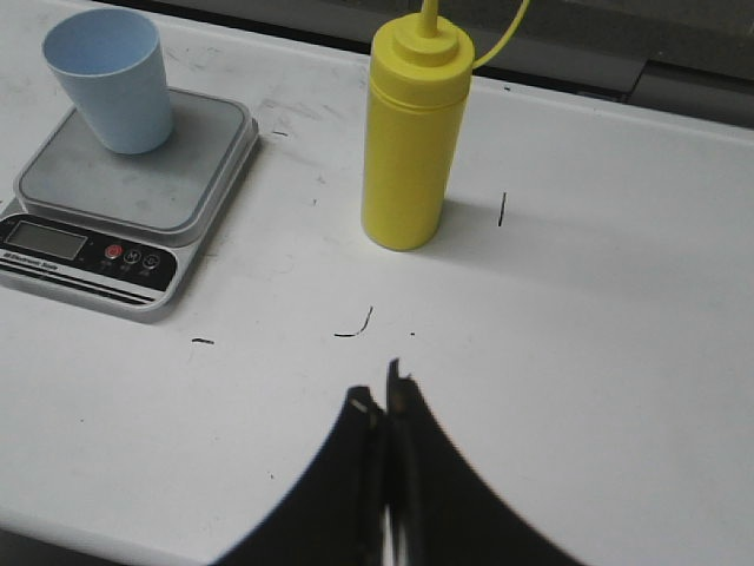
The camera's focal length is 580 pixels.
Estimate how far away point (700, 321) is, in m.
0.443
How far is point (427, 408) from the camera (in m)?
0.101
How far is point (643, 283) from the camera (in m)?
0.460
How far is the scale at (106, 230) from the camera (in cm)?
44.9
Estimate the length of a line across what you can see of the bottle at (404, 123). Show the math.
Physical size ~ 5.9 cm
Edge pixels: (366, 119), (459, 130)
Size in the image = sqrt((459 - 366)**2 + (130 - 119)**2) = 94 px
